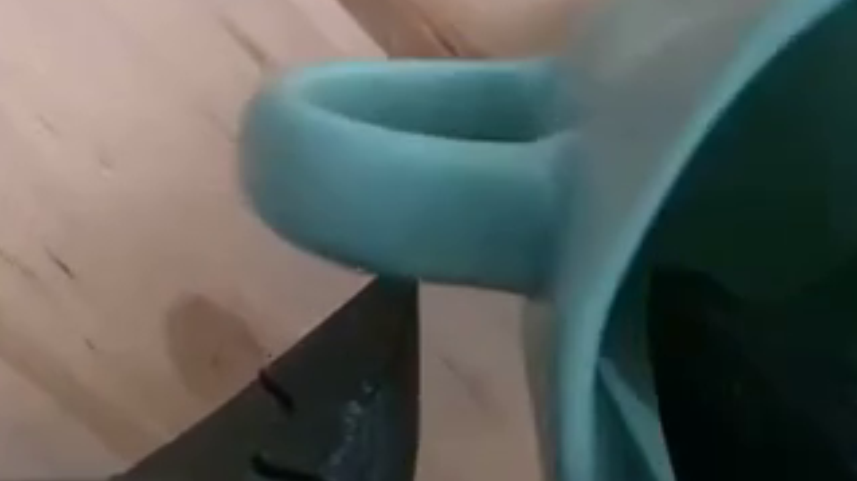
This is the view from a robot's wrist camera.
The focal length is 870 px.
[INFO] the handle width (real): 32 millimeters
